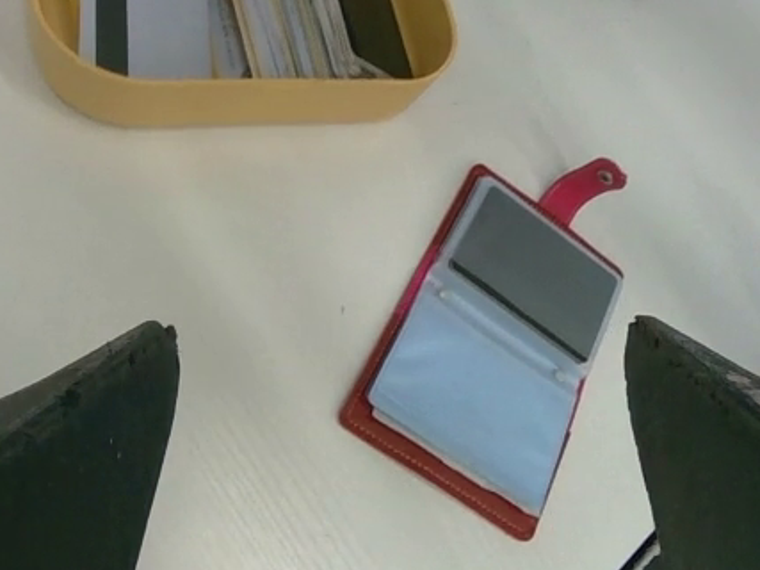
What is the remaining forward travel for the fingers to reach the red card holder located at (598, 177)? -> 20.1 centimetres
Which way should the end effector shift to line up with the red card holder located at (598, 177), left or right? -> right
